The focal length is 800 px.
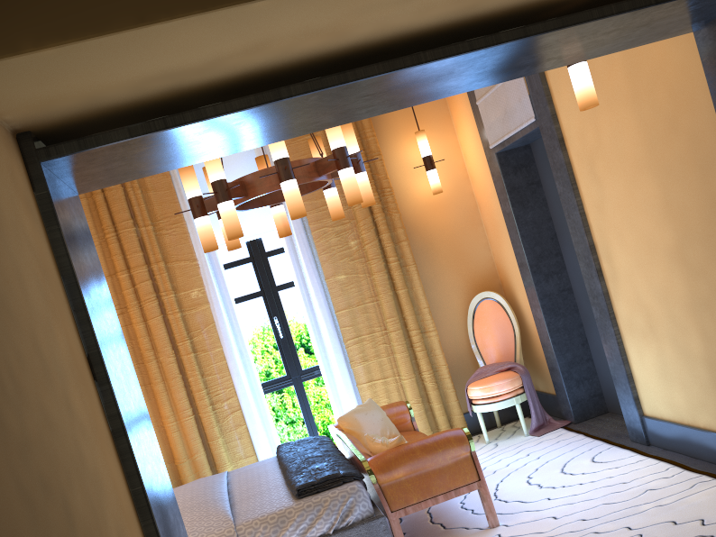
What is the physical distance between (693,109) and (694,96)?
0.21 ft

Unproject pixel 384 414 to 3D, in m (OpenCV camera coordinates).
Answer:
(0.19, 1.04, 5.60)

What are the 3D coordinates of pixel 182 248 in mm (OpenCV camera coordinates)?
(-1365, -155, 6290)

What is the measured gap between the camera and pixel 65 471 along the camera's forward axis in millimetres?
1593

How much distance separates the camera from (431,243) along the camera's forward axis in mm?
6780

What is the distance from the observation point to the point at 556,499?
4.50 m

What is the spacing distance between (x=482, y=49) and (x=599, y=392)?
13.9 ft

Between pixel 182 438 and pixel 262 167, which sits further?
pixel 182 438

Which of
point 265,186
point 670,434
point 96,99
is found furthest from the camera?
point 670,434

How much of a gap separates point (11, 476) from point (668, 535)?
3171mm

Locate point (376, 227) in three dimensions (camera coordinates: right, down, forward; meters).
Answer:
(0.15, -0.33, 6.55)

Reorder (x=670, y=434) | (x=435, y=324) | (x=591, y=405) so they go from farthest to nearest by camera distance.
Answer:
1. (x=435, y=324)
2. (x=591, y=405)
3. (x=670, y=434)

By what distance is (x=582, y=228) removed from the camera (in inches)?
198

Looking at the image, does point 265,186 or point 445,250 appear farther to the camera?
point 445,250

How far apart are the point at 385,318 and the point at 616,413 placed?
194 cm

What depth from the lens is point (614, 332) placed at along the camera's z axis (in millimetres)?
4998

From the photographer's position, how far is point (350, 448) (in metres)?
4.65

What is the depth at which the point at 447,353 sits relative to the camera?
674 centimetres

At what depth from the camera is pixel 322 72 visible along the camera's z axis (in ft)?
8.27

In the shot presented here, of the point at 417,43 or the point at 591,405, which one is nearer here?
the point at 417,43

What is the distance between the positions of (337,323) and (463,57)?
4.24m

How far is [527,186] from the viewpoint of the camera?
20.0 feet

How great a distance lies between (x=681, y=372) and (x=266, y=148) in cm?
364
